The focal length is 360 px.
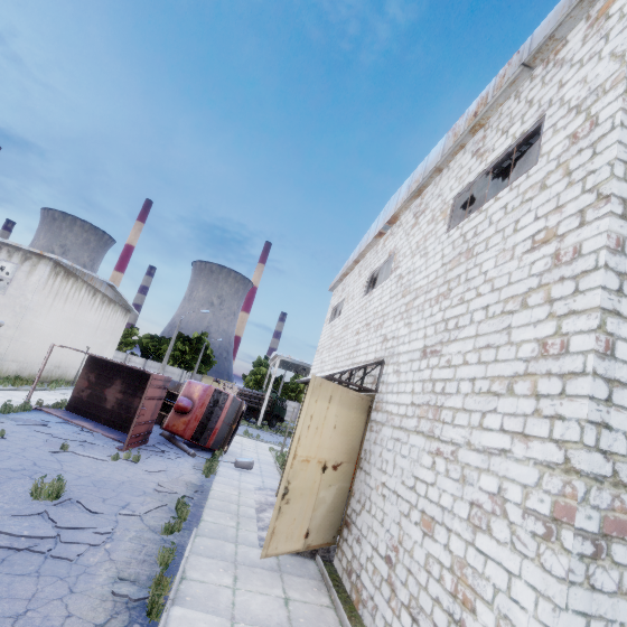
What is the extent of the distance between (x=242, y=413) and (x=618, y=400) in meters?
18.0

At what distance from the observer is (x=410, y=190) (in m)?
12.0

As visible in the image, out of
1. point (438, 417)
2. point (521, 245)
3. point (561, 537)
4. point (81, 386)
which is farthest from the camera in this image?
point (81, 386)

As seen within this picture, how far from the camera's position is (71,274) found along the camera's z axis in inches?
1011

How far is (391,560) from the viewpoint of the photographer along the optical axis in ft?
20.6

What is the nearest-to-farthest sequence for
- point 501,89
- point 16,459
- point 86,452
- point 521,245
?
point 521,245 → point 501,89 → point 16,459 → point 86,452

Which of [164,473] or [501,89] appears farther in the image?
[164,473]

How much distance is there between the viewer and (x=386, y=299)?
11629 mm

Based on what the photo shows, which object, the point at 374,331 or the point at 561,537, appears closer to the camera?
the point at 561,537

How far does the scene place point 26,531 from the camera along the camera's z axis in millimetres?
6422

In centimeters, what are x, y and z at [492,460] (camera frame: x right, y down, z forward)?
(243, 201, 472)

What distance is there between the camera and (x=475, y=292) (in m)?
6.56

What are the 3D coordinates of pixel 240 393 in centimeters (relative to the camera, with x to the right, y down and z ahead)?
(-801, 888, 3923)

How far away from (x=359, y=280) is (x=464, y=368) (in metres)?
10.7

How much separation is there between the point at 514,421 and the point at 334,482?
5460 mm

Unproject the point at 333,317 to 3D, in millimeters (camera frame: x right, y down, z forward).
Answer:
(1194, 277, 21282)

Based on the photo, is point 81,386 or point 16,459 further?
point 81,386

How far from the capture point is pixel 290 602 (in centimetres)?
652

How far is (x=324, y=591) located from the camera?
23.9ft

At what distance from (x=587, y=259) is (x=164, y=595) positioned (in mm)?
7840

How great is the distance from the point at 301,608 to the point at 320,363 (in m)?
13.2

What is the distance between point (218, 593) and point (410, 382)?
5.46m

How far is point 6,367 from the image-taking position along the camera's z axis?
2190cm
